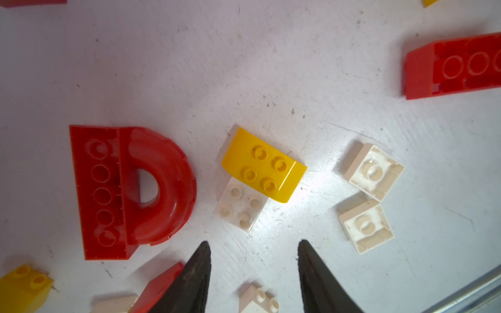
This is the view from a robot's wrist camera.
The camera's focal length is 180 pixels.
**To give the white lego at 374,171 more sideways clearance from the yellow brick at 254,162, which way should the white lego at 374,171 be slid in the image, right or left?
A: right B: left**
A

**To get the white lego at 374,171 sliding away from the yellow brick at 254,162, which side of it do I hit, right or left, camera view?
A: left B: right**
A

